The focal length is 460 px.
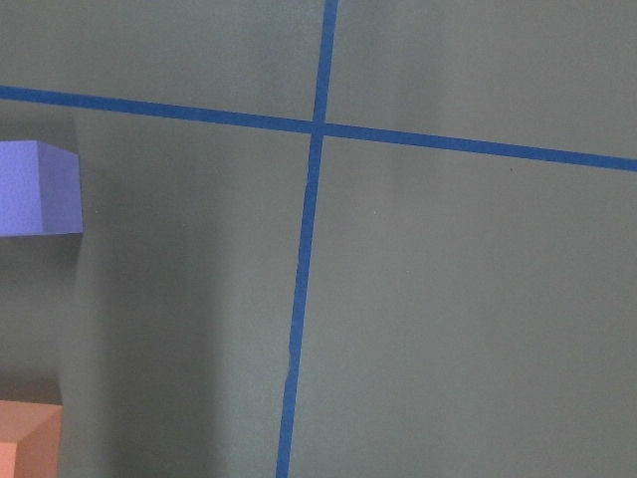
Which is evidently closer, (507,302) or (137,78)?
(137,78)

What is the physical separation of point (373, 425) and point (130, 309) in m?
0.220

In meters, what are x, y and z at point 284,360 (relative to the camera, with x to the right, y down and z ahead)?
(-0.028, 0.101, 0.376)

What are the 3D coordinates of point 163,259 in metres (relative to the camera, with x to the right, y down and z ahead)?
(-0.124, 0.018, 0.366)

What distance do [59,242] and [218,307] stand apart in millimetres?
134

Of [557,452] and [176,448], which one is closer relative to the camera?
[176,448]

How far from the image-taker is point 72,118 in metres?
0.358

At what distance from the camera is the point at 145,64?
0.362 meters

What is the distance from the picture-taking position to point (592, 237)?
0.395m

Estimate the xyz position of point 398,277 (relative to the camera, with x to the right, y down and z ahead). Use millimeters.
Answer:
(66, 33, 382)

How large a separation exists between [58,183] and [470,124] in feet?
1.055

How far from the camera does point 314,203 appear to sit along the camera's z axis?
1.230ft

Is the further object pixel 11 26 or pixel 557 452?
pixel 557 452

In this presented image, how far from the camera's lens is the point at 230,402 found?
14.69 inches

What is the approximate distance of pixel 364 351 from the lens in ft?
1.251

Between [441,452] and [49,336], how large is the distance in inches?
13.15

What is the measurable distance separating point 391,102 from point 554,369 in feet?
0.879

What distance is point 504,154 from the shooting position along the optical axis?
386 mm

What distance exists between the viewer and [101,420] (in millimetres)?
365

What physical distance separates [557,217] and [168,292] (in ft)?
1.085

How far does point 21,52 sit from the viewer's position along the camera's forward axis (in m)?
0.354
